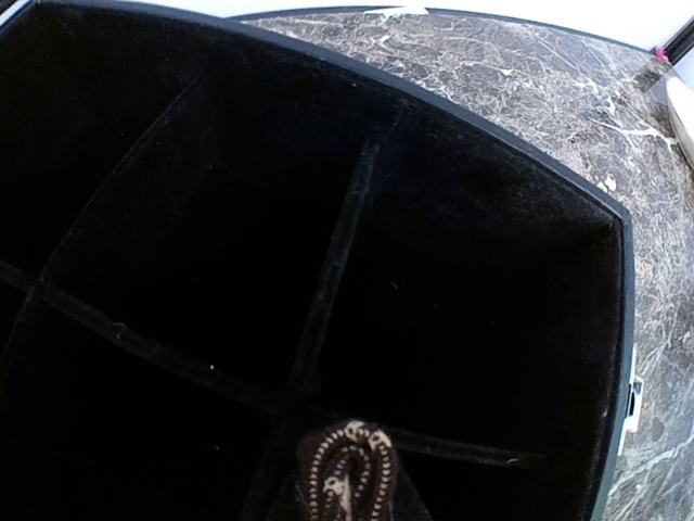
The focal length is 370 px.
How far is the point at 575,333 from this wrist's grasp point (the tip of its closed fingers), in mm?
80

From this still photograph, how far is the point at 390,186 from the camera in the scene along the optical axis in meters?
0.129

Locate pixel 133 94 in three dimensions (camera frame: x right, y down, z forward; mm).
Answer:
(-81, -66, 123)

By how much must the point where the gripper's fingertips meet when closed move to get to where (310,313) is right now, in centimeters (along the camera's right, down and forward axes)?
(-0.9, -3.9, 0.1)

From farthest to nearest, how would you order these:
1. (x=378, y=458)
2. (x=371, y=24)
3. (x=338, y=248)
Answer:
(x=371, y=24), (x=338, y=248), (x=378, y=458)

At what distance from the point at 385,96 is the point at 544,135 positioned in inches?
6.90

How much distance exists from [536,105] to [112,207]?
25.9 cm

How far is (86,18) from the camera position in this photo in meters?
0.092

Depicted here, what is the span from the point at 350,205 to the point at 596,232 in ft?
0.276

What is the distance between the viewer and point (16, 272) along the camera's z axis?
7.8cm

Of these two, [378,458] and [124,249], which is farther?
[124,249]

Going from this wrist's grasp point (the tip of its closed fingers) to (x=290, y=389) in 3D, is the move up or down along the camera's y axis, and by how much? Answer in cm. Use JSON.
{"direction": "up", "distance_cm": 2.2}

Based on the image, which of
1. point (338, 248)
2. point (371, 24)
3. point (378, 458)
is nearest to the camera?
point (378, 458)

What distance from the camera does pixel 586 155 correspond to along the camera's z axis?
0.711 feet

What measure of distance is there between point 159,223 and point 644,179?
1.113 feet

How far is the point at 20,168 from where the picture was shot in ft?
0.383

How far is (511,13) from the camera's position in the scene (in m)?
0.272

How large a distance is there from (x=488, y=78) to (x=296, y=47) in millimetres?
183

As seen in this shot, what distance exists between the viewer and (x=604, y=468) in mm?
69

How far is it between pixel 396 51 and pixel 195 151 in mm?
152

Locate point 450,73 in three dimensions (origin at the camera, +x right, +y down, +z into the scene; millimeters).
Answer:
(73, -122, 212)

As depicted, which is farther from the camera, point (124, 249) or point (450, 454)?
point (124, 249)

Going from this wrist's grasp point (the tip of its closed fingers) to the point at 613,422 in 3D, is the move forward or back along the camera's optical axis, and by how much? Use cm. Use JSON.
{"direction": "back", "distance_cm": 1.7}

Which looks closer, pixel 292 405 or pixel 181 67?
pixel 292 405

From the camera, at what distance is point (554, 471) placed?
0.082 meters

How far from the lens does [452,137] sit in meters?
0.100

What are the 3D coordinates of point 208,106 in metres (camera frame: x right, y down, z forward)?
(-0.045, -0.054, 0.118)
